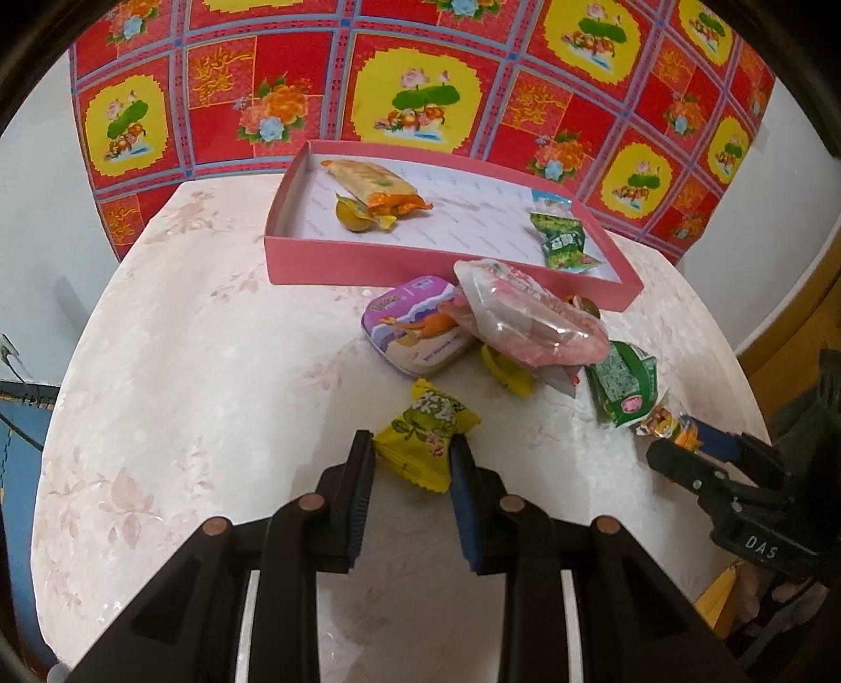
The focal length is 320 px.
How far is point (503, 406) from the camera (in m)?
0.15
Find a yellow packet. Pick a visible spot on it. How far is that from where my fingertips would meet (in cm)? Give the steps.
Where the fingertips would meet: at (406, 441), depth ≈ 13.1 cm
Yellow packet: at (413, 444), depth ≈ 11.1 cm
Forward = object depth − fingertip depth = 11.1 − 13.1 = -2.0 cm
Right of the fingertips ≈ 0.2 cm
Down from the fingertips ≈ -0.4 cm
Total distance = √(forward² + right² + down²) = √((-2.0)² + 0.2² + (-0.4)²) = 2.0 cm
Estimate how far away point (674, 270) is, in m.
0.32
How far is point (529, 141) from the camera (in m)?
0.26
